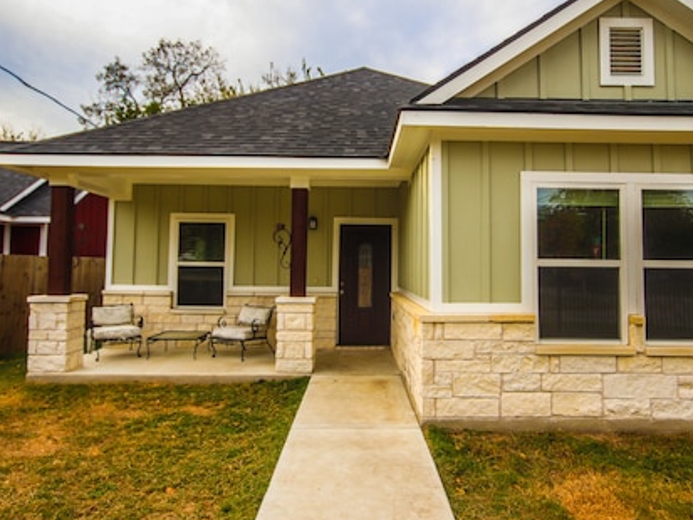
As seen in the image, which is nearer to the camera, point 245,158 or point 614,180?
point 614,180

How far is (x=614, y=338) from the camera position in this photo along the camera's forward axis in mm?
4131

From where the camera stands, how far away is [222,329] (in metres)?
6.98

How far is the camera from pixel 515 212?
13.9 ft

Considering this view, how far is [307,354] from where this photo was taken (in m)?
6.13

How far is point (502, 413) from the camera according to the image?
13.7ft

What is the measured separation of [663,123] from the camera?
3856 millimetres

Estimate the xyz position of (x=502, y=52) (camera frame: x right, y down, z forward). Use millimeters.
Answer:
(1541, -2031, 4295)

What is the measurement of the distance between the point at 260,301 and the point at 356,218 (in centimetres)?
214

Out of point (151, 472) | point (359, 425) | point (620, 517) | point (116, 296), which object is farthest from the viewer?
point (116, 296)

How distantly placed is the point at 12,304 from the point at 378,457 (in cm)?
759

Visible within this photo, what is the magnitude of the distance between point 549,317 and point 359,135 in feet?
12.4

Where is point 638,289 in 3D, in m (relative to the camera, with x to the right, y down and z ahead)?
(2.83, 0.28, 4.08)

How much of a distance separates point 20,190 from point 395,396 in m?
12.7

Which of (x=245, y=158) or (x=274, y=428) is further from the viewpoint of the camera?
(x=245, y=158)

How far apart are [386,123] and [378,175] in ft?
4.33

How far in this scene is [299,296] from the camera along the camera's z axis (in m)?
6.13

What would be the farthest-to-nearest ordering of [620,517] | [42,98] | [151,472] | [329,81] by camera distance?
[42,98] > [329,81] > [151,472] > [620,517]

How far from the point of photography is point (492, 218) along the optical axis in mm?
4261

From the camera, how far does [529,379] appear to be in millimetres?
4156

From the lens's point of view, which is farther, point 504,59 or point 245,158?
point 245,158

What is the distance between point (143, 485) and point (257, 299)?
4611 millimetres

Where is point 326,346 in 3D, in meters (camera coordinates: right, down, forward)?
(-0.30, 1.49, 7.94)
